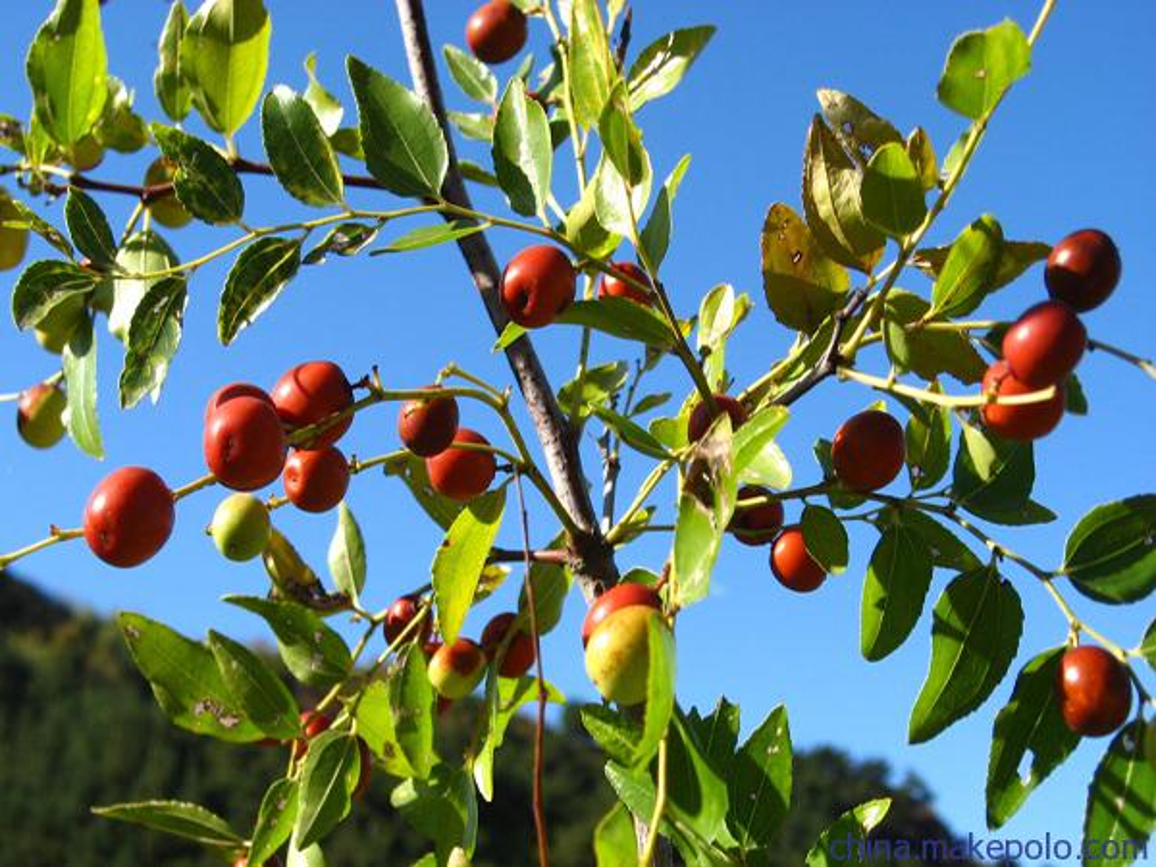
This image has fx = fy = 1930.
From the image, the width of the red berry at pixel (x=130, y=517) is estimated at 0.7 in.
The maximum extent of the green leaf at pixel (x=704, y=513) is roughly 1.4 in.
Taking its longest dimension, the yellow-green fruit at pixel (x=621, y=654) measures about 0.7 in.
